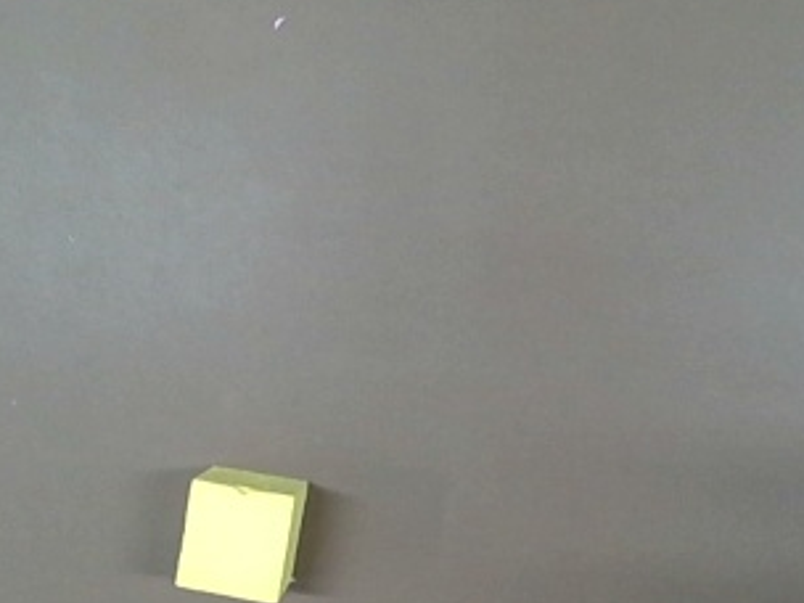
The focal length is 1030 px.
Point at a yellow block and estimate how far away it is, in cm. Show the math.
Location: (241, 514)
Opposite edges: (186, 526), (296, 543)
Size in the image = √((296 - 186)² + (543 - 526)²) = 111 px
Real size ≈ 6.3 cm
Depth = focal length · real size / size in the image = 1030 · 6.3 / 111 = 58.5 cm
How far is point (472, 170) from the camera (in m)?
0.62
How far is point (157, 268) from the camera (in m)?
0.62
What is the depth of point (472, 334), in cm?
62.3
